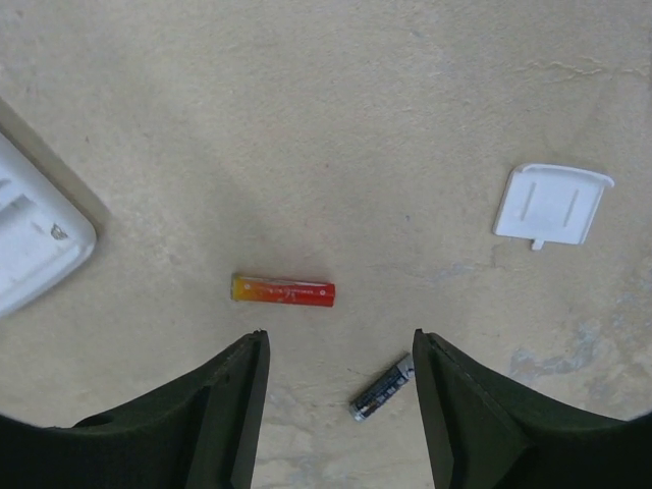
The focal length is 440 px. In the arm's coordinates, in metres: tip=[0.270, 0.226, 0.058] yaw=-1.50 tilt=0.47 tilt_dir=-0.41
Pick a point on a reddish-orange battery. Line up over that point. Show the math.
Reddish-orange battery: pixel (251, 289)
Where the gripper would land: (317, 271)
Gap right in the image: about -0.028 m
Gap up in the image: about -0.001 m
Image right, in the arm's axes = (cos(yaw), sin(yaw)) = (cos(-1.50), sin(-1.50)) = (0.071, -0.997)
Image up, in the arm's axes = (-sin(yaw), cos(yaw)) = (0.997, 0.071)
Move = gap right * image right + gap up * image up = -0.028 * (0.071, -0.997) + (-0.001) * (0.997, 0.071) = (-0.003, 0.028) m
New position = tip + move = (0.270, 0.226) + (-0.003, 0.028) = (0.267, 0.254) m
Distance to move = sqrt((-0.003)^2 + 0.028^2) = 0.028 m
Lined up before the move (within 0.02 m)? 0.028 >= 0.02, so no
